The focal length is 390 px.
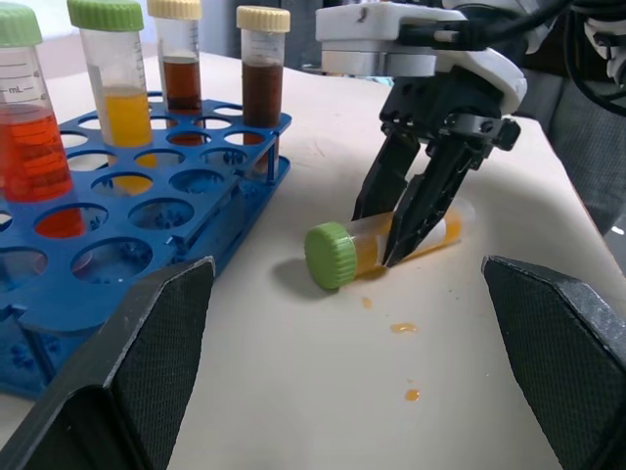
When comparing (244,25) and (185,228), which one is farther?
(244,25)

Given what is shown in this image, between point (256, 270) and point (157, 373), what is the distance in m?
0.152

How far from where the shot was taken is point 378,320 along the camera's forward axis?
0.646 feet

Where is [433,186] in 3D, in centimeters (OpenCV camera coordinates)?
(6.2, -2.5, 19.9)

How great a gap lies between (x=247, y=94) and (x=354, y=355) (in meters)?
0.194

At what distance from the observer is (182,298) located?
7.9cm

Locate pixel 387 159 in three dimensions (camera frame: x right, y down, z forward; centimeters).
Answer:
(4.4, -4.6, 23.2)

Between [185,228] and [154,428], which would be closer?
[154,428]

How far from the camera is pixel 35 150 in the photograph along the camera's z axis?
0.164 m

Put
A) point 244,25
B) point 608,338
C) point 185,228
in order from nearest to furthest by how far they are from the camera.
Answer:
1. point 608,338
2. point 185,228
3. point 244,25

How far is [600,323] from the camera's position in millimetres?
64

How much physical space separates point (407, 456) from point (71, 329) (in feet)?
0.400

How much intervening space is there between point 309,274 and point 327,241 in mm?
31

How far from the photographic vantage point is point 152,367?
65 millimetres

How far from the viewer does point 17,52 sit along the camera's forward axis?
0.478 feet

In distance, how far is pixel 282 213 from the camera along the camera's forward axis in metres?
0.273

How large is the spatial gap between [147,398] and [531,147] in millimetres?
518

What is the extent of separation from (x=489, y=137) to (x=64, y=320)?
0.193 meters

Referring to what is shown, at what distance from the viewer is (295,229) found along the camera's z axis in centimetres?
25.8

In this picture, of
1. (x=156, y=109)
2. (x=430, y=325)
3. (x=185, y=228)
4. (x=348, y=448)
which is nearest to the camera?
(x=348, y=448)

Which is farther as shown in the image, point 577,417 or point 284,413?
point 284,413

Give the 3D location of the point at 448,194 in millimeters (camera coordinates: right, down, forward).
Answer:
(71, -22, 204)

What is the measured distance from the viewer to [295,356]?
0.565 feet
